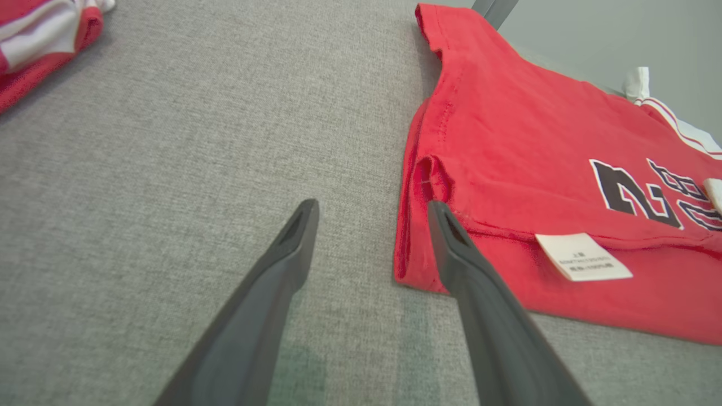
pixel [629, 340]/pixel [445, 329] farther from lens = pixel [629, 340]
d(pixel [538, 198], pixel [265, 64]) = 17cm
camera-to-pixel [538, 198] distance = 15cm
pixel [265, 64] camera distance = 15cm
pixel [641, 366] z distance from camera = 13cm
